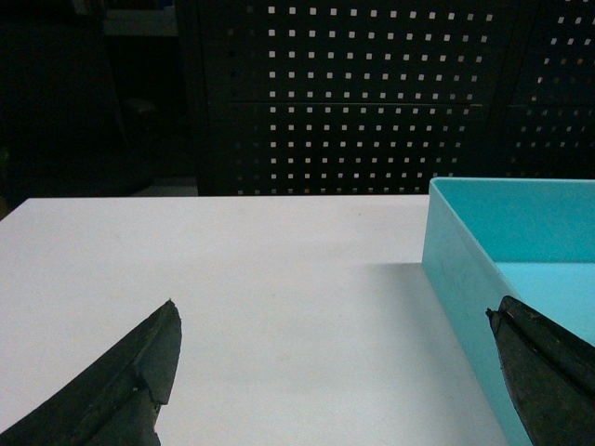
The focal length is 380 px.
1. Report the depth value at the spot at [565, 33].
27.9 inches.
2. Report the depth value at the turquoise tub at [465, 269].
12.2 inches.
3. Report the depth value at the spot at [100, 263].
16.8 inches.
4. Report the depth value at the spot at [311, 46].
27.3 inches.
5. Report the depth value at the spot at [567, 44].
28.3 inches.
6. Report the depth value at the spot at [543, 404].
3.2 inches.
